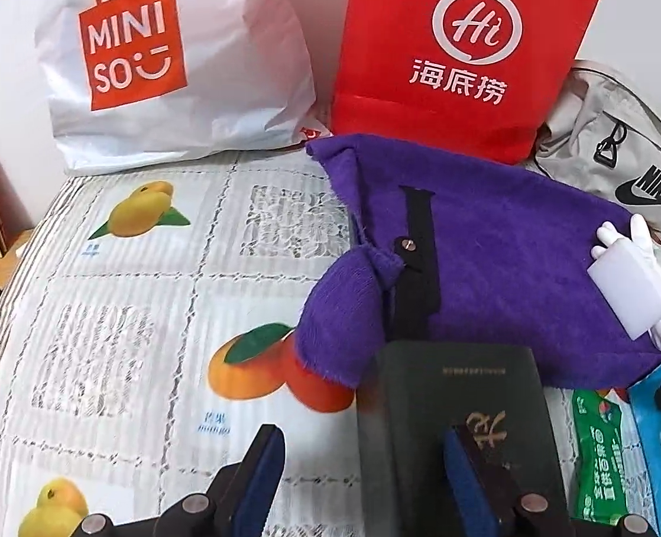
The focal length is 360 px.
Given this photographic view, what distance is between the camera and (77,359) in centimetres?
18.0

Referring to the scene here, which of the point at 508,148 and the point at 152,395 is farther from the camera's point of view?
the point at 508,148

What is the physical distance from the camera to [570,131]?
14.03 inches

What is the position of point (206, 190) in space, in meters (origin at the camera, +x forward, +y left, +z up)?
(0.286, 0.102, 0.068)

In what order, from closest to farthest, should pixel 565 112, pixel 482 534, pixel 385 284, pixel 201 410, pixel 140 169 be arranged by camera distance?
1. pixel 482 534
2. pixel 201 410
3. pixel 385 284
4. pixel 140 169
5. pixel 565 112

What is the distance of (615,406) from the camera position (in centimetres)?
19.6

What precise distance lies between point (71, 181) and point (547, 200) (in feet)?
1.585

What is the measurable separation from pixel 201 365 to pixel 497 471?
16.2 centimetres

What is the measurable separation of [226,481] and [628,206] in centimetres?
53.9

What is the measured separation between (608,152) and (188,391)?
1.618ft

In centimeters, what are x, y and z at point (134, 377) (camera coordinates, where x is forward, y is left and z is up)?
(17.8, 11.3, -5.6)

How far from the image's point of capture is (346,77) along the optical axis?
12.53 inches

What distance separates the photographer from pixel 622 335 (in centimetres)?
23.8

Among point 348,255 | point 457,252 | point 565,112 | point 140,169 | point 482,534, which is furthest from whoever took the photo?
point 565,112

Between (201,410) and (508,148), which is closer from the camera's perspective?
(201,410)

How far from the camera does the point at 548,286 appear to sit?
259mm

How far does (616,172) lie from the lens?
343 millimetres

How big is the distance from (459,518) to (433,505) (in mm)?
11

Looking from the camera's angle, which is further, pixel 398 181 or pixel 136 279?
pixel 398 181

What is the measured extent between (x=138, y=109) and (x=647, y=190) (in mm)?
576

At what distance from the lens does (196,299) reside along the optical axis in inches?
8.55

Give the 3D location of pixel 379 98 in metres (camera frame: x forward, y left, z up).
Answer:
(0.333, -0.044, 0.172)

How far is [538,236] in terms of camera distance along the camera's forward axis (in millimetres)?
302
